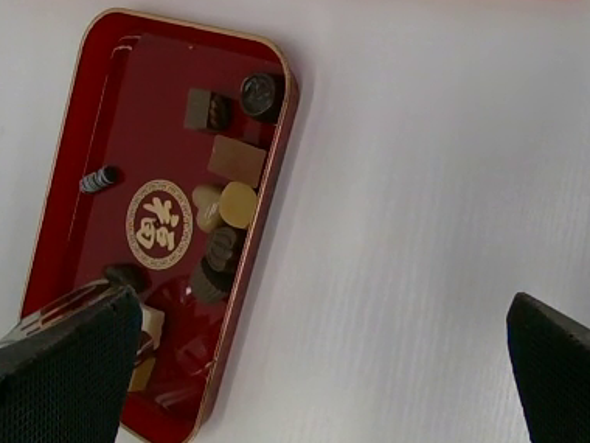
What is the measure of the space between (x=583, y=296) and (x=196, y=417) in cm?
22.7

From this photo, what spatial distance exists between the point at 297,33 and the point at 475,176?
0.129 meters

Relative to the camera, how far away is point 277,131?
1.046 ft

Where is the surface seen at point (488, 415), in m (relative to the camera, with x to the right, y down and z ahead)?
(0.089, 0.089, 0.272)

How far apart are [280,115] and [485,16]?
112 millimetres

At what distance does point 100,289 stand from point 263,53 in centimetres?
18.9

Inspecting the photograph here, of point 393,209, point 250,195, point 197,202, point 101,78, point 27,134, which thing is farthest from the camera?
point 27,134

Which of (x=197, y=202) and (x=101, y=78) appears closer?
(x=197, y=202)

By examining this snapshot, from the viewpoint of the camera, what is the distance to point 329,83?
0.322m

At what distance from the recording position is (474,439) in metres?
0.275

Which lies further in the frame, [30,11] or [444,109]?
[30,11]

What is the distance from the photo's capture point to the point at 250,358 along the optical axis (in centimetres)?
34.4

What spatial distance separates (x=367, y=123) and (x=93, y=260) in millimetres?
213

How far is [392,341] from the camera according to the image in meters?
0.299

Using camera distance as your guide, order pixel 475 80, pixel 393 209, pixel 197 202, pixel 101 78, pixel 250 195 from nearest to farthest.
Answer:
1. pixel 475 80
2. pixel 393 209
3. pixel 250 195
4. pixel 197 202
5. pixel 101 78

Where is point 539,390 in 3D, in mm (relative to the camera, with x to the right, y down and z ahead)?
(51, 35, 123)

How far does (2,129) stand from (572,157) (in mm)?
406

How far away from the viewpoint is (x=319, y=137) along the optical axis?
325 millimetres

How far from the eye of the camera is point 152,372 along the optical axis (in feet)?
1.245

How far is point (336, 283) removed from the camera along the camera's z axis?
0.317 meters

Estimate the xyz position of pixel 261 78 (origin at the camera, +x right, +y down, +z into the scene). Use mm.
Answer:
(-17, -76, 326)

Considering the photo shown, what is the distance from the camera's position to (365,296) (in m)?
0.307

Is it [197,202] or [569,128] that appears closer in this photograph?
[569,128]
